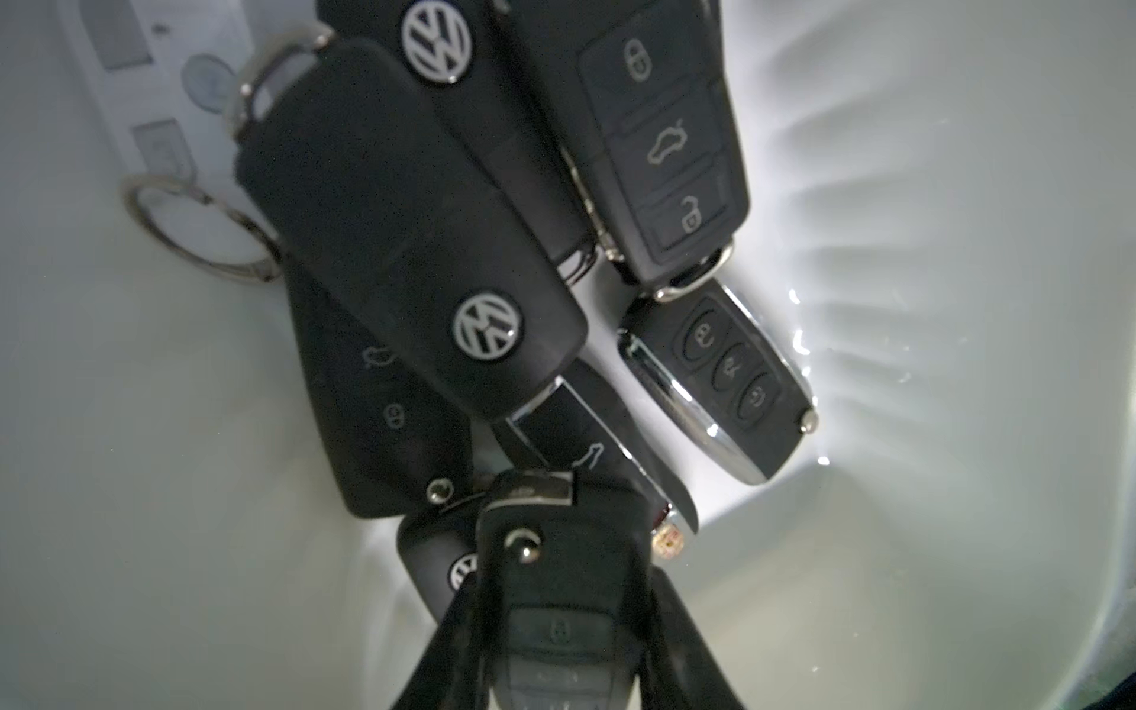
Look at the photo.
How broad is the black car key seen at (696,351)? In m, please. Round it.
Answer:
0.03 m
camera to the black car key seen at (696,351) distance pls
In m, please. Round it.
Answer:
0.10 m
